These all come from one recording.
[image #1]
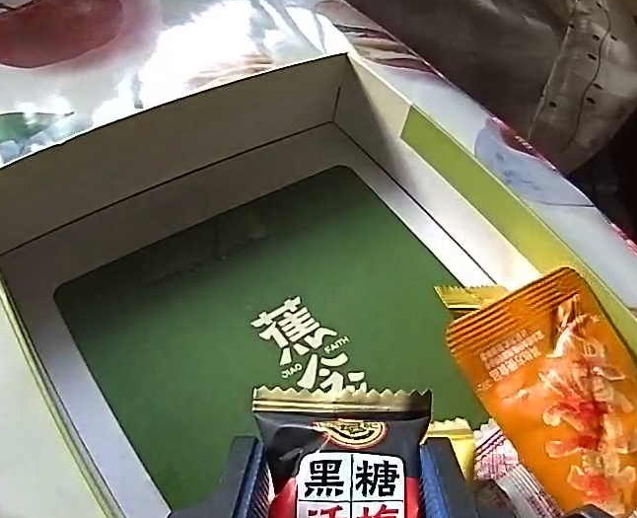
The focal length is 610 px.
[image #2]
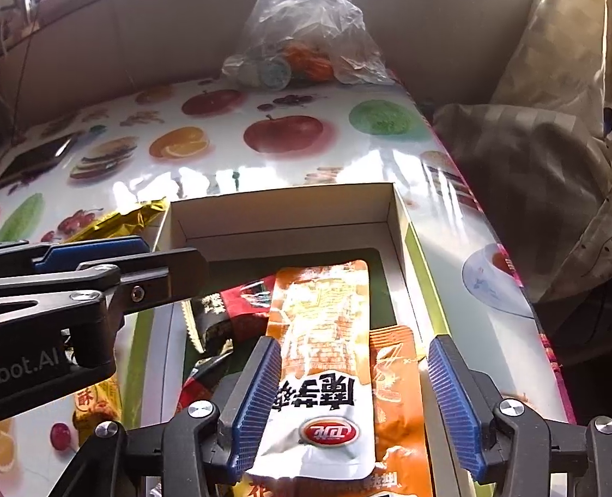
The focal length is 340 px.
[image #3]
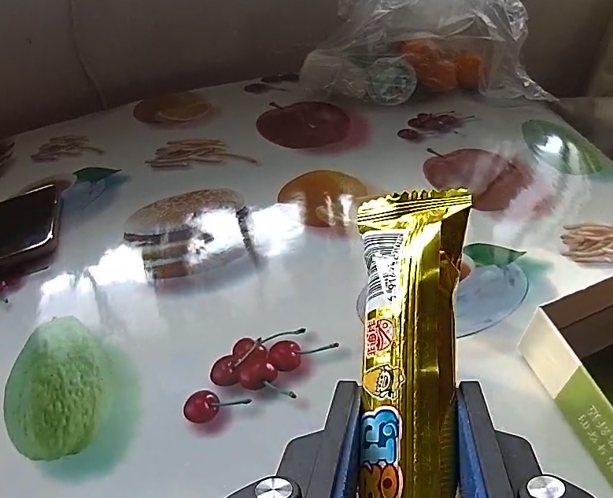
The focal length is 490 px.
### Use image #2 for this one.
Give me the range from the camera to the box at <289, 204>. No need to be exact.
About 21 cm.

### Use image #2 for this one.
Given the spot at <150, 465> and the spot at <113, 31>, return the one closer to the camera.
The spot at <150, 465>.

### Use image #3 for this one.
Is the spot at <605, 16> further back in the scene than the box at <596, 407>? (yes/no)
Yes.

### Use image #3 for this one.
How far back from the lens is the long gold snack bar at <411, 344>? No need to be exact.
About 11 cm.

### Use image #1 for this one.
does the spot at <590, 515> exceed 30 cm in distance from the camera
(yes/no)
No.

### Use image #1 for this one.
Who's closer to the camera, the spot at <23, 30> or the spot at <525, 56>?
The spot at <23, 30>.

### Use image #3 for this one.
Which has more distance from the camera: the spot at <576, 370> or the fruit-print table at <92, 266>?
The fruit-print table at <92, 266>.

